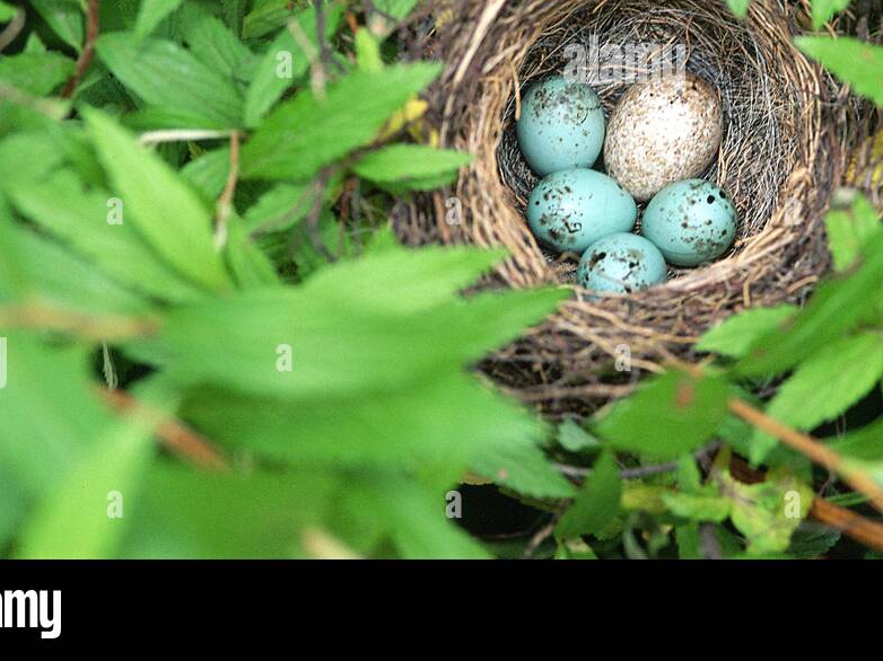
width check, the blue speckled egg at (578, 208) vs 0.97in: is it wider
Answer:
no
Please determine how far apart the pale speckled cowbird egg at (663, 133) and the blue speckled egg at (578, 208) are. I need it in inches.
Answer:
Around 0.9in, point to point.
